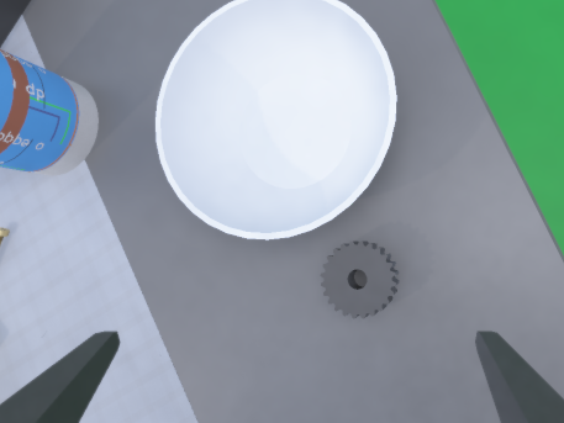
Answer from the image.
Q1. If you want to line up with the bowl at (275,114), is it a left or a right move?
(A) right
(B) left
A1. B

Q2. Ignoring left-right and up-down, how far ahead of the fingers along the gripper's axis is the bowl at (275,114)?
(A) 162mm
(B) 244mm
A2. A

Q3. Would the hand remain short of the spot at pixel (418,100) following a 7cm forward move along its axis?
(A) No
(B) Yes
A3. B

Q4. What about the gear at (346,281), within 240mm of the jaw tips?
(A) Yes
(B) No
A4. A

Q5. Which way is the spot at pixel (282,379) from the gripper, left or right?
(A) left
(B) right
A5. A

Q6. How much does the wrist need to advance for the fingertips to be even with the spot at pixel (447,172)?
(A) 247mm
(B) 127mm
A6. B

